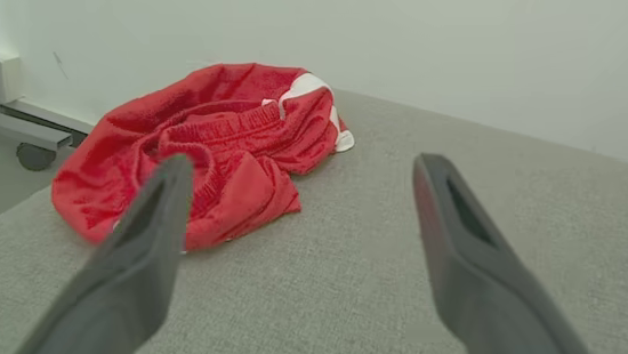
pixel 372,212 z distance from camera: 36.7 cm
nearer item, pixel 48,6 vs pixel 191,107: pixel 191,107
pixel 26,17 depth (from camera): 94.7 cm
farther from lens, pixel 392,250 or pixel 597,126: pixel 597,126
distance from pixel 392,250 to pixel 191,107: 18.2 cm
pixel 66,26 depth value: 92.6 cm
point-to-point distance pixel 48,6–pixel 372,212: 80.5 cm
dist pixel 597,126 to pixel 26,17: 92.2 cm
